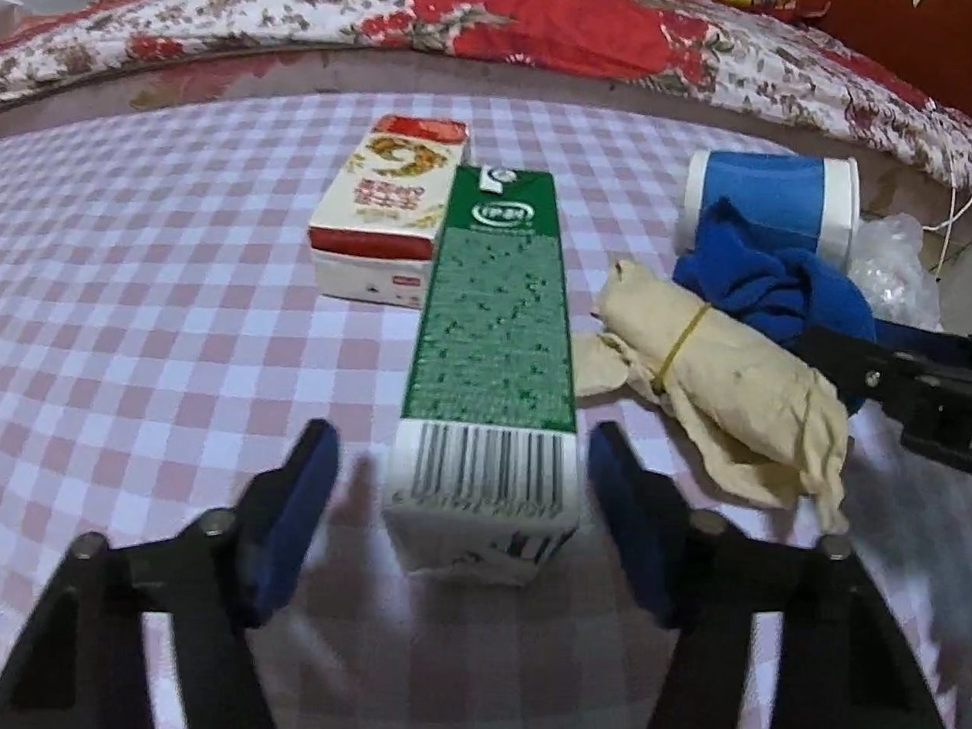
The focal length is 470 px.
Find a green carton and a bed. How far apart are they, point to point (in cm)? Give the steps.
Green carton: pixel (487, 321), depth ≈ 11.4 cm
Bed: pixel (472, 13), depth ≈ 34.9 cm
Gap in the image plane ≈ 25.6 cm
Depth gap = 34.9 - 11.4 = 23.5 cm
Straight-line distance = sqrt(gap in the image plane^2 + depth gap^2) = sqrt(25.6^2 + 23.5^2) = 34.8 cm
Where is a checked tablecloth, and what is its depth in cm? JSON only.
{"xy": [86, 321], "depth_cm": 17.1}
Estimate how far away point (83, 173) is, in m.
0.262
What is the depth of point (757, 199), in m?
0.173
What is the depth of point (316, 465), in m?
0.099
